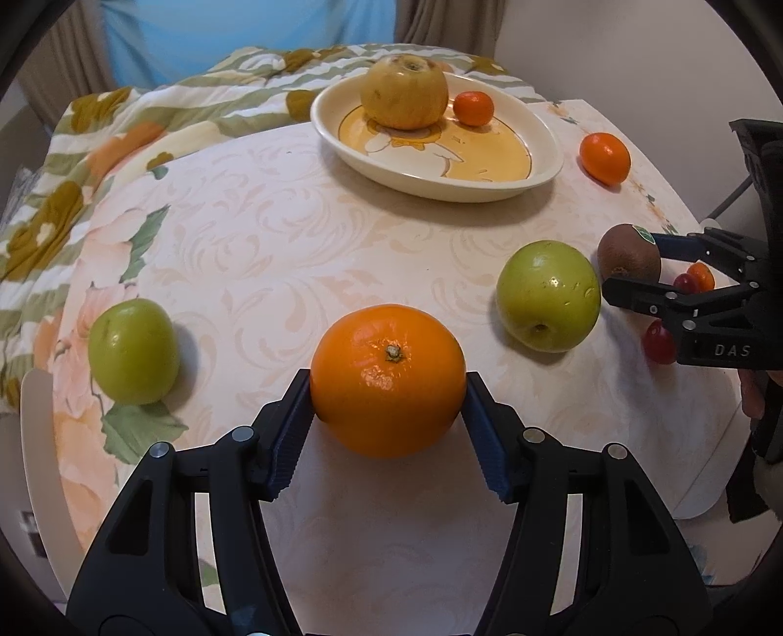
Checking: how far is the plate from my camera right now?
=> 8.2 inches
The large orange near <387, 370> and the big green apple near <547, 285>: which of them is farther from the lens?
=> the big green apple
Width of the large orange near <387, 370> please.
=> 2.1 inches
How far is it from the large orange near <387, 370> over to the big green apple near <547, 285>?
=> 3.0 inches
